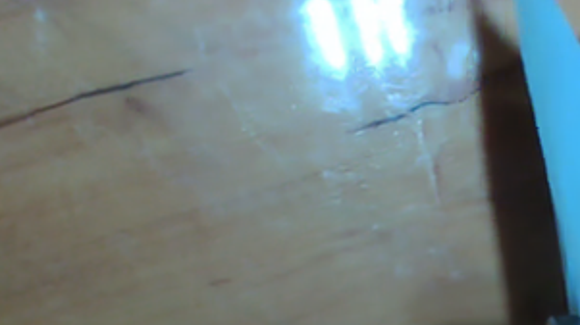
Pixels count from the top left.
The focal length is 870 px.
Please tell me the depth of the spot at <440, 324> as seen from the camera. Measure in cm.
Looks like 52.2 cm.
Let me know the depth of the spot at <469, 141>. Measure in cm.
51.7 cm from the camera.
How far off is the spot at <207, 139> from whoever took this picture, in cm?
About 53.6 cm from the camera.
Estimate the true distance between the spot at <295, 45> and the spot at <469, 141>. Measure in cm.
approx 12.0 cm
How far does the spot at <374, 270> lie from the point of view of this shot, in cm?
52.6 cm.
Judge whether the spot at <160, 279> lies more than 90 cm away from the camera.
no
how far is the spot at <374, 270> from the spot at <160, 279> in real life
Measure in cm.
12.7 cm
